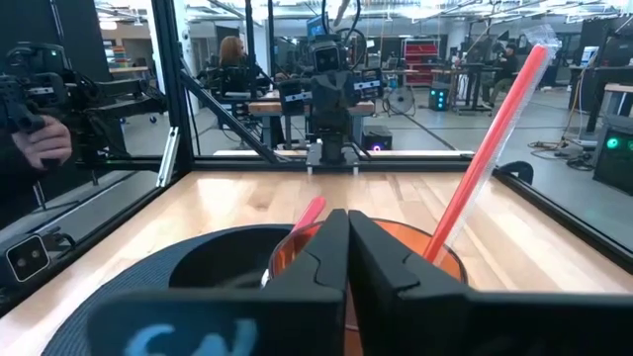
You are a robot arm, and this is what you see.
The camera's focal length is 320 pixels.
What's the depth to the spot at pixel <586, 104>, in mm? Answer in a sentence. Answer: The estimated depth of the spot at pixel <586, 104> from the camera is 3467 mm.
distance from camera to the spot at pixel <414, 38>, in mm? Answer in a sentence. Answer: The depth of the spot at pixel <414, 38> is 4653 mm.
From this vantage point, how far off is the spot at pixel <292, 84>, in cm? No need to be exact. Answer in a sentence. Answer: Measured from the camera, the spot at pixel <292, 84> is 59 cm away.
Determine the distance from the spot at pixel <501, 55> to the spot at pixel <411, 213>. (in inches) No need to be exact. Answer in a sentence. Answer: The distance from the spot at pixel <501, 55> to the spot at pixel <411, 213> is 202 in.
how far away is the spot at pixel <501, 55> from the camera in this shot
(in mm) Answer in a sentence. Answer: The range from the camera to the spot at pixel <501, 55> is 4659 mm.
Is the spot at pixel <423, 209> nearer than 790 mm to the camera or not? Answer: Yes.
